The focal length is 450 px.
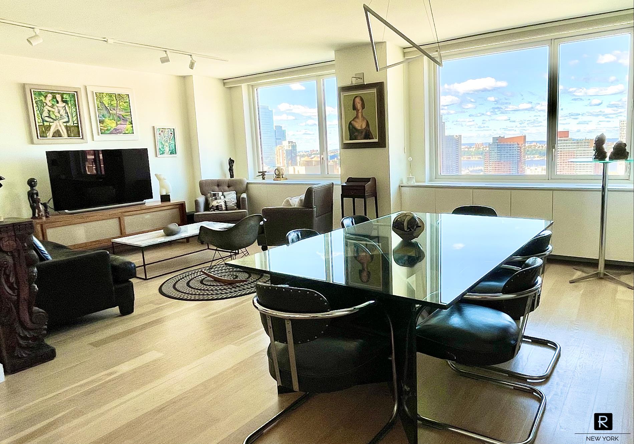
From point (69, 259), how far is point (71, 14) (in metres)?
2.16

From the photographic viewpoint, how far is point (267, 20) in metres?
4.33

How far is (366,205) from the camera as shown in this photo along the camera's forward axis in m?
5.60

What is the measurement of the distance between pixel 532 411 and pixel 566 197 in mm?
3062

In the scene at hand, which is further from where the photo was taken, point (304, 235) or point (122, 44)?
point (122, 44)

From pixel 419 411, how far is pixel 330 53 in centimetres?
480

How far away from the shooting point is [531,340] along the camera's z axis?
2932 mm

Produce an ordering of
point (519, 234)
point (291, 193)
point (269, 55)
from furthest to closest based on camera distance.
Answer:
point (291, 193) → point (269, 55) → point (519, 234)

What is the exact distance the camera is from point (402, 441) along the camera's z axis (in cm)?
203

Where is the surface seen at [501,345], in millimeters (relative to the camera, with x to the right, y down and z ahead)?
(794, 535, 1948)

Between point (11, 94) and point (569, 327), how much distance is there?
618cm

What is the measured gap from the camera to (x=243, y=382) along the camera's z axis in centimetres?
262

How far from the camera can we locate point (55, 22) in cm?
409

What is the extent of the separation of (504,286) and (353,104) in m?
4.03

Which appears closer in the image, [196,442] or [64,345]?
[196,442]

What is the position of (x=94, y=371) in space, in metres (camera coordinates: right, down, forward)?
(-1.41, 0.95, 2.85)

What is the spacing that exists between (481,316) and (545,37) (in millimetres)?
4001

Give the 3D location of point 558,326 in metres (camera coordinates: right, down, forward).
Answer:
(1.70, 0.74, 3.19)

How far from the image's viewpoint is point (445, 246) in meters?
2.57

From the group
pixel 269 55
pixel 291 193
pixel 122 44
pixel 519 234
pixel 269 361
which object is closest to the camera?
pixel 269 361

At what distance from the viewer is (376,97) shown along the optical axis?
214 inches

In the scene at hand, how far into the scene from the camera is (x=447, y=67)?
566 centimetres

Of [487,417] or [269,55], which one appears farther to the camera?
[269,55]
